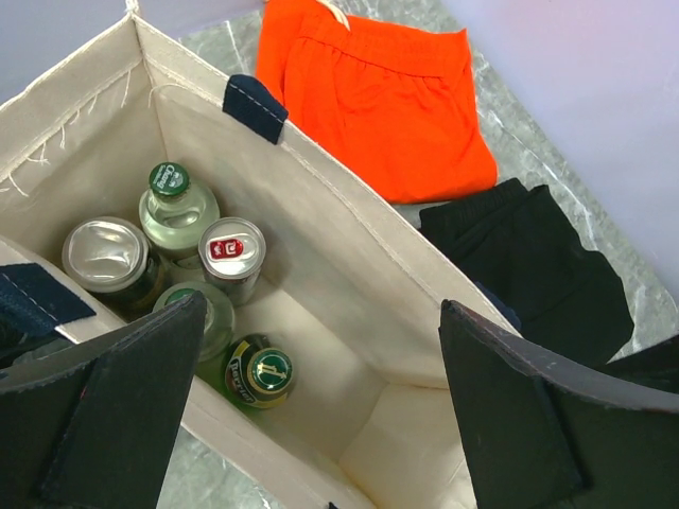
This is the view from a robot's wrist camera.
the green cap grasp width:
0.027 m
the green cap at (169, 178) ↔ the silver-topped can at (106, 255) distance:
0.068 m
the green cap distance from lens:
0.291 m
